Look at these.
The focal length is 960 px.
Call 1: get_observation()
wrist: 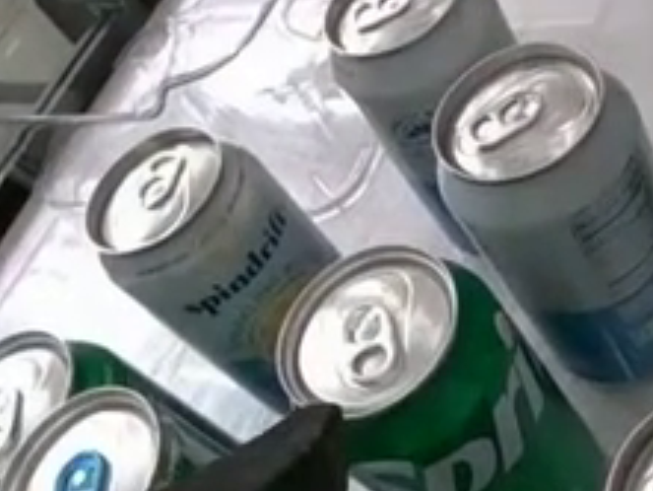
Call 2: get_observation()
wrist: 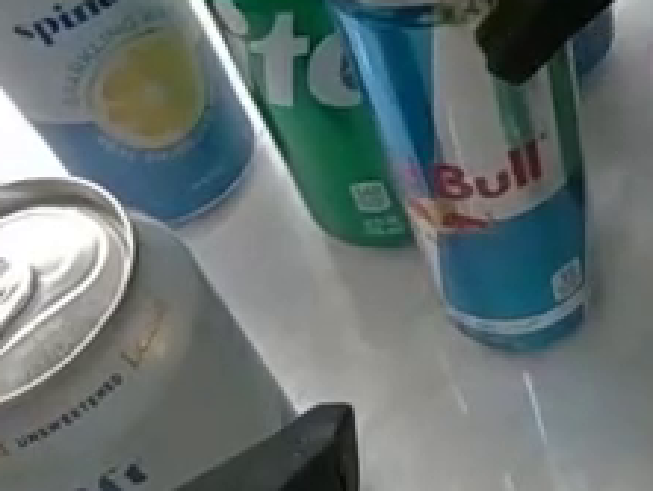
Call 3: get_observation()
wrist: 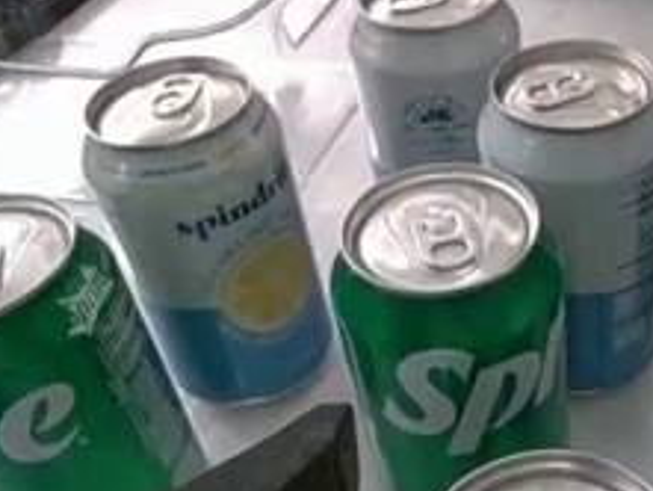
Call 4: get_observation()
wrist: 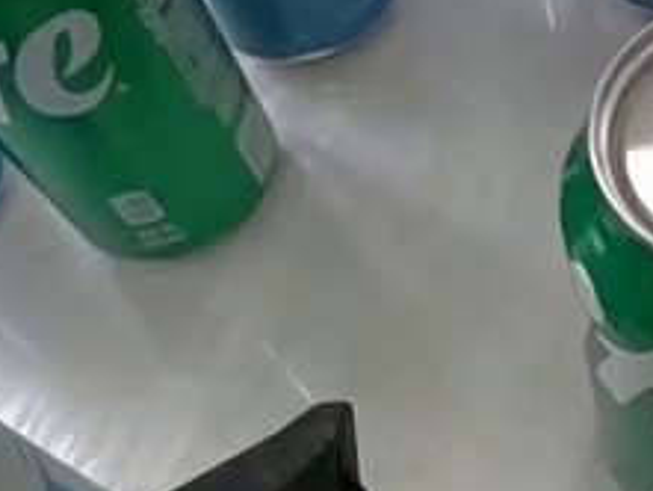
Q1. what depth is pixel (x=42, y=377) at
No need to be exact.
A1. 31 centimetres

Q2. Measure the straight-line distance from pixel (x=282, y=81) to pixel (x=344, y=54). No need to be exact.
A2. 2 centimetres

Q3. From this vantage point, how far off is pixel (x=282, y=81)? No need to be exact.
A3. 34 centimetres

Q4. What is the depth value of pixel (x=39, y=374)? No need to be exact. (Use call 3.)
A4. 28 centimetres

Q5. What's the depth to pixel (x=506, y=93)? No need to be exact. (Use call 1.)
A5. 29 centimetres

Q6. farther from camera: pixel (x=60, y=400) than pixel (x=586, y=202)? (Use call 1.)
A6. Yes

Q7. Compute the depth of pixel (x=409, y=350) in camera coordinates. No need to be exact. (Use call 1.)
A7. 25 centimetres

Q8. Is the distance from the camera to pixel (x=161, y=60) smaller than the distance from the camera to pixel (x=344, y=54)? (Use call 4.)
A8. Yes

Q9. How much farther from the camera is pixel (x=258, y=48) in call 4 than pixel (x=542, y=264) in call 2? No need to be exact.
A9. 7 centimetres

